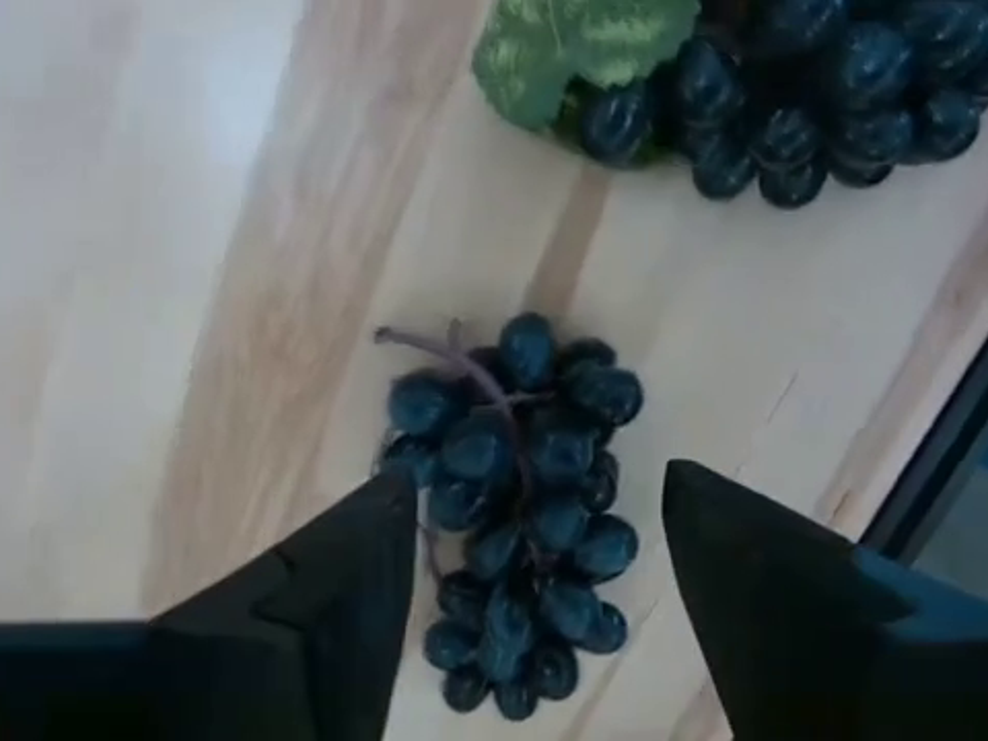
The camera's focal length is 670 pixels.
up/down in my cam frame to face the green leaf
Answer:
up
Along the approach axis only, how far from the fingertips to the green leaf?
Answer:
~0.065 m
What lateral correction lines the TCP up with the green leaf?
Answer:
0.006 m right
